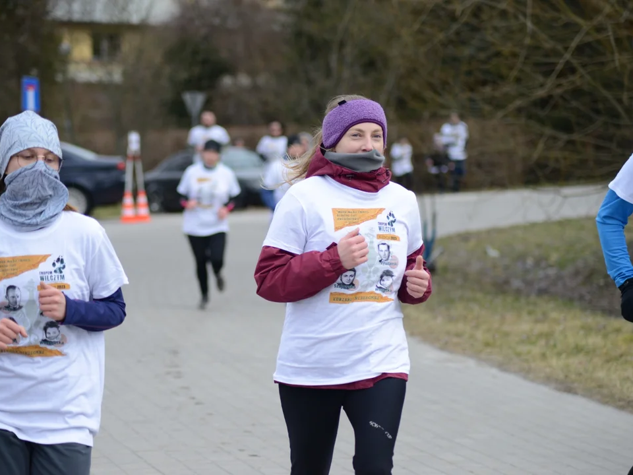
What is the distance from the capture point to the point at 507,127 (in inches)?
470

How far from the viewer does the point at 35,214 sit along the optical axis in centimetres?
338

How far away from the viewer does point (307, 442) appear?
3756 mm

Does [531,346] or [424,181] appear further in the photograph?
[424,181]

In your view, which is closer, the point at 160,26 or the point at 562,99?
the point at 562,99

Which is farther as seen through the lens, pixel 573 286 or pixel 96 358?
pixel 573 286

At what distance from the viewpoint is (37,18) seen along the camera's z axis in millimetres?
22286

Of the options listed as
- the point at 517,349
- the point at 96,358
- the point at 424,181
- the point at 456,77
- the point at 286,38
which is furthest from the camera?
the point at 286,38

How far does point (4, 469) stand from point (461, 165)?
23887mm

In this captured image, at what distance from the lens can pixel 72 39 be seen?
3221cm

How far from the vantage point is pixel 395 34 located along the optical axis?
47.0ft

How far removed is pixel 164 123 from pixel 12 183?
39.9m

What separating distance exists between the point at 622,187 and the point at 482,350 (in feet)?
15.7

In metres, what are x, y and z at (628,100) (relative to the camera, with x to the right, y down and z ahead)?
(3.17, -1.39, 10.45)

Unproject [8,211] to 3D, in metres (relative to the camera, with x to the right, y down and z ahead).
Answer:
(-1.02, -0.09, 3.38)

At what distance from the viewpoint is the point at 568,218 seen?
49.5 ft

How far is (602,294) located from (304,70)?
19.8 m

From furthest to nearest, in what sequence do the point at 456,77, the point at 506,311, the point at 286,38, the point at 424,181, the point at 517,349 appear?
1. the point at 286,38
2. the point at 424,181
3. the point at 456,77
4. the point at 506,311
5. the point at 517,349

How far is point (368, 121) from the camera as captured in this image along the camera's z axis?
386cm

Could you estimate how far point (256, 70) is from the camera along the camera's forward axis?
146 feet

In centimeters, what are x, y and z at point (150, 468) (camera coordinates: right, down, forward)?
(-89, 124, 548)

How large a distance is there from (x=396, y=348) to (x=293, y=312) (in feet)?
1.33

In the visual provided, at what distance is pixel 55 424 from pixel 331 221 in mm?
1206
